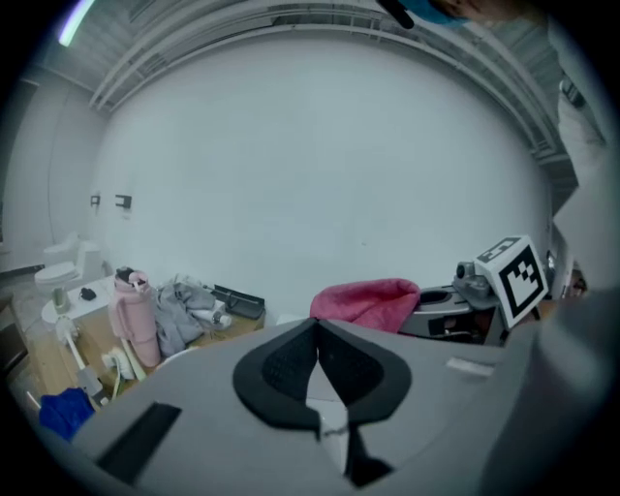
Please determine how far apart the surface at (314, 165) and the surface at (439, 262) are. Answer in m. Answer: The direct distance between the surface at (314, 165) and the surface at (439, 262) works out to 0.792 meters.
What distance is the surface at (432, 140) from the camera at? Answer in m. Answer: The distance from the camera to the surface at (432, 140) comes out to 0.557 meters.
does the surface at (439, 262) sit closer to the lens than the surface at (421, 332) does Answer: No.
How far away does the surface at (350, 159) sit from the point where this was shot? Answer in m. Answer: The surface at (350, 159) lies at roughly 0.597 meters from the camera.
